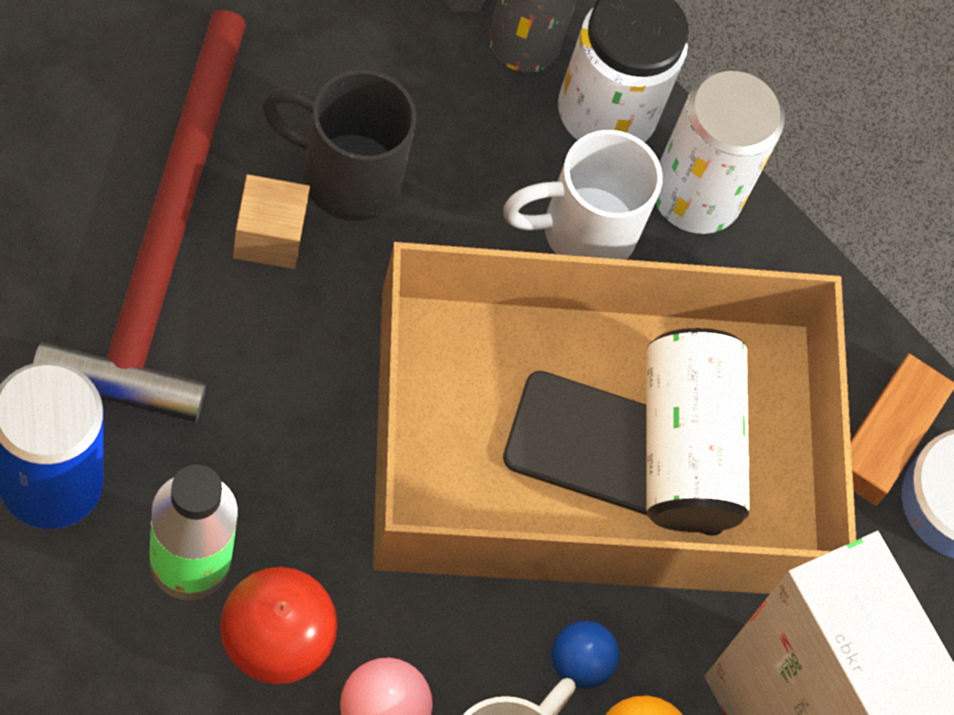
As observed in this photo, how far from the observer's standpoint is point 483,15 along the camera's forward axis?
170.4 centimetres

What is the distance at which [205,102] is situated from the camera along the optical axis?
161.3cm

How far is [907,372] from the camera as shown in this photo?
1.604m

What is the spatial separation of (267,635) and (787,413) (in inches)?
15.91

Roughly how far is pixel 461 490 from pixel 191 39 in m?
0.384

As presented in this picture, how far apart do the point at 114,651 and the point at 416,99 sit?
0.455m

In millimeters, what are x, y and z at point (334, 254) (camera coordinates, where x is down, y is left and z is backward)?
(-70, 97, -1608)

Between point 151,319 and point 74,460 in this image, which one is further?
point 151,319

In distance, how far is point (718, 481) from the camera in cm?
149.6

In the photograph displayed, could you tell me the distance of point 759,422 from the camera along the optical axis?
1.598m

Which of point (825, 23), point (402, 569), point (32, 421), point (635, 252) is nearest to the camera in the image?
point (32, 421)

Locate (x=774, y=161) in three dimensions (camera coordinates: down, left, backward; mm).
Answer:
(-207, -314, -2483)

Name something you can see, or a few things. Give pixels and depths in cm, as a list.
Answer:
- hammer [163, 247]: 156.4 cm
- cube [270, 222]: 156.3 cm

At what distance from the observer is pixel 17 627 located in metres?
1.470

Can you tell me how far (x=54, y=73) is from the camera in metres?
1.635

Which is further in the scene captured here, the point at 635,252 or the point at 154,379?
the point at 635,252

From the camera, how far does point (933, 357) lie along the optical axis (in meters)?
1.641

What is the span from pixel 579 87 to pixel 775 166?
2.941 feet
